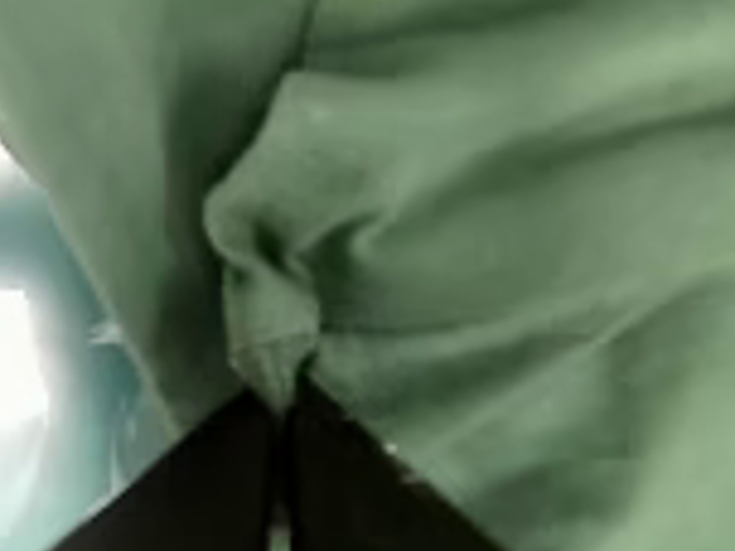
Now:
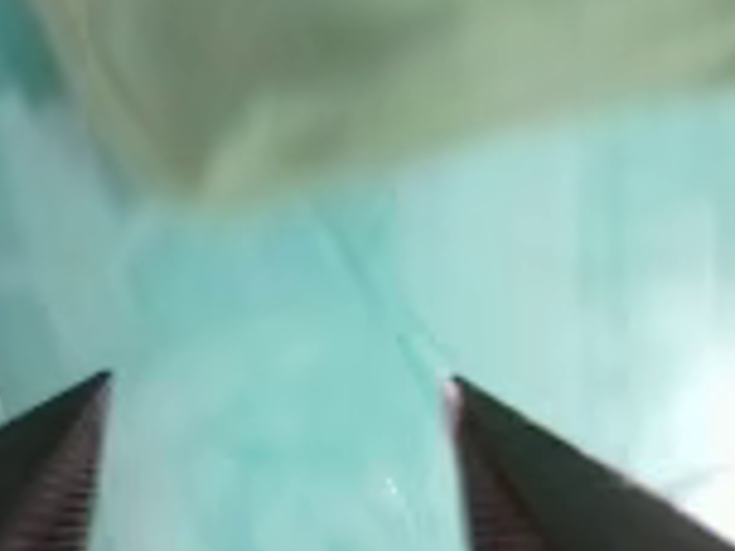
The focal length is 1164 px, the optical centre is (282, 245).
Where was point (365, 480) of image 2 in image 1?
out of view
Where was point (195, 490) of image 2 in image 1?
out of view
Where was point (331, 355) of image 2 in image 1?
out of view
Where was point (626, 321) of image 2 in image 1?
out of view
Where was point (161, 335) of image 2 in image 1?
out of view
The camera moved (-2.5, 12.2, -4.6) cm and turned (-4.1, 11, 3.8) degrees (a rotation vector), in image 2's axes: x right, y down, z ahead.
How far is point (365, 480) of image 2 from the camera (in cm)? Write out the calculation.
Same point in image 1: out of view, so can't triangulate
Estimated depth: about 34.8 cm
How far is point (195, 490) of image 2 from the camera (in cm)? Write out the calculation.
Same point in image 1: out of view, so can't triangulate
Estimated depth: about 32.9 cm
